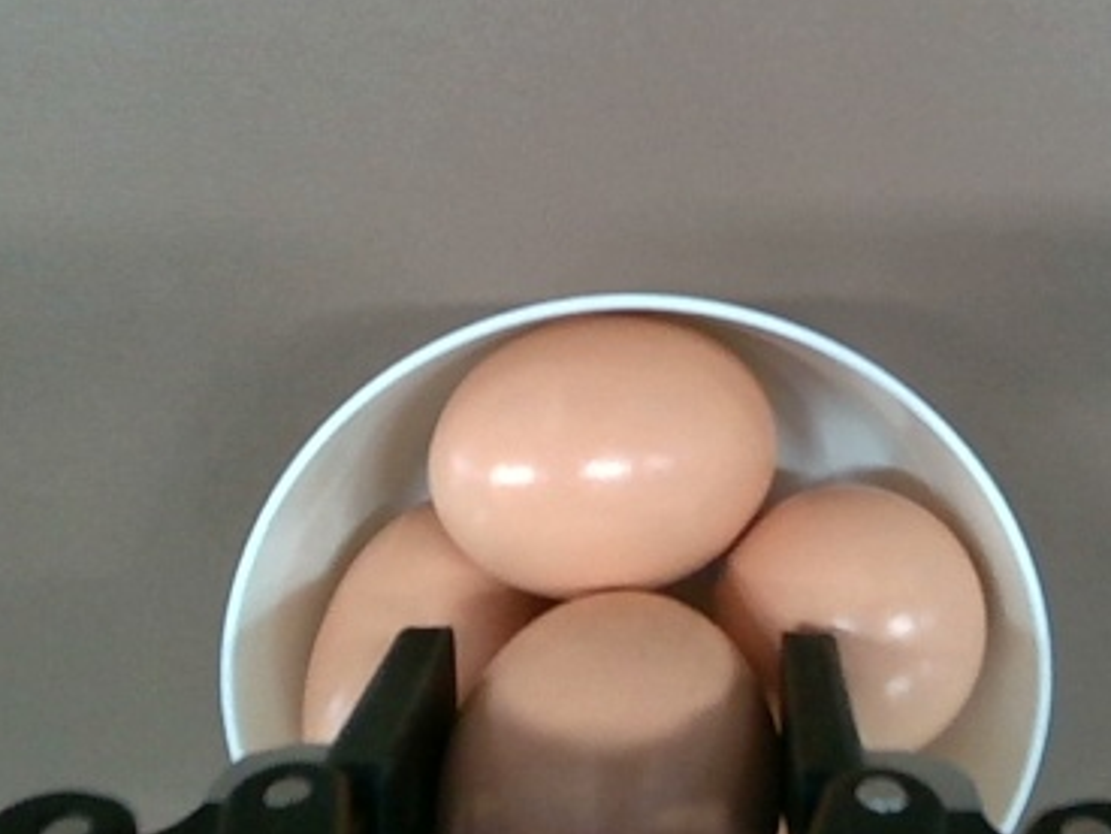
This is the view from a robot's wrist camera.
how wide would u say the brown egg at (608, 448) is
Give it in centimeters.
Best guess: 5.0 cm.
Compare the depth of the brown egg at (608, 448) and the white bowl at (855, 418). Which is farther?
My answer is the white bowl.
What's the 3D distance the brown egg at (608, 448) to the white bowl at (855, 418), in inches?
approx 1.8 in
